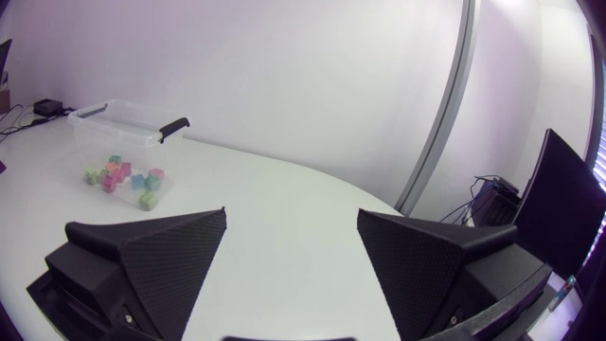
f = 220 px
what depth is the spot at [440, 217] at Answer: Estimated at 103.5 cm.
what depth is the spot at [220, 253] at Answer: Estimated at 35.4 cm.
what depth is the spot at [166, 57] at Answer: Estimated at 63.4 cm.
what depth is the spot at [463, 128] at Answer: Estimated at 81.5 cm.
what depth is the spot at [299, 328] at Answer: Estimated at 25.6 cm.
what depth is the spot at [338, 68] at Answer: Estimated at 70.7 cm.
